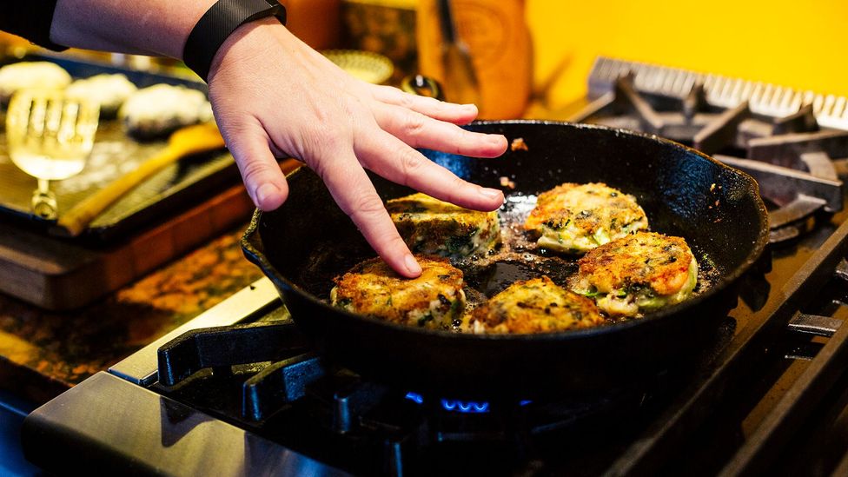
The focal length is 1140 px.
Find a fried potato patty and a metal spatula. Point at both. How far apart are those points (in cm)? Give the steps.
Fried potato patty: at (534, 308), depth: about 62.6 cm
Metal spatula: at (49, 140), depth: about 91.2 cm
Difference across the image: about 37.8 cm
Depth difference = 91.2 - 62.6 = 28.6 cm
Straight-line distance = sqrt(difference across the image^2 + depth difference^2) = sqrt(37.8^2 + 28.6^2) = 47.4 cm
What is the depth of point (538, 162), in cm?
84.0
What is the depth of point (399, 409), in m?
0.60
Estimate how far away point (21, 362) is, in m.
0.74
